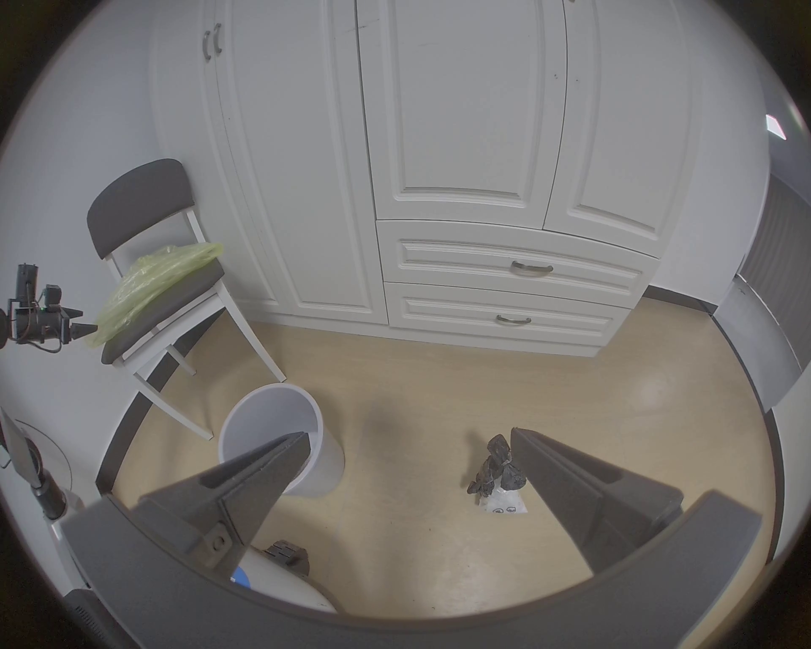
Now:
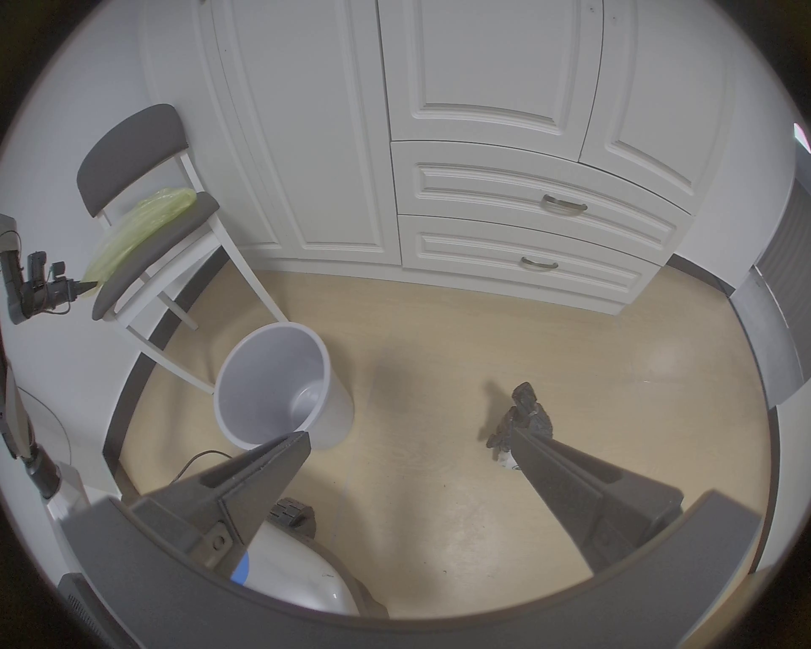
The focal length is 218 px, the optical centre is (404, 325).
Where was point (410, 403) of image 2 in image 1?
[397, 454]
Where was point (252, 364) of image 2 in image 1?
[252, 418]
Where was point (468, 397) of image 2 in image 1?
[450, 447]
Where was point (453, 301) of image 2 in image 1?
[436, 356]
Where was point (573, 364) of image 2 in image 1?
[552, 409]
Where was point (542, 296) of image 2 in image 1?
[520, 347]
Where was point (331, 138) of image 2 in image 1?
[324, 214]
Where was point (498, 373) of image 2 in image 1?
[479, 423]
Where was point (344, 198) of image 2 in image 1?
[336, 266]
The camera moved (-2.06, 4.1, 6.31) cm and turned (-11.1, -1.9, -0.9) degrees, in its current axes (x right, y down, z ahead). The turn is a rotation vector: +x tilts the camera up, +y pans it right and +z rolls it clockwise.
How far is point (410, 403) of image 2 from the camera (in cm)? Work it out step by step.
In image 1: (397, 454)
Lens distortion: too large to triangulate
Estimated depth ≈ 51.7 cm
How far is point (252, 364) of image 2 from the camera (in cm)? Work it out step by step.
In image 1: (252, 418)
Lens distortion: too large to triangulate
Estimated depth ≈ 38.8 cm
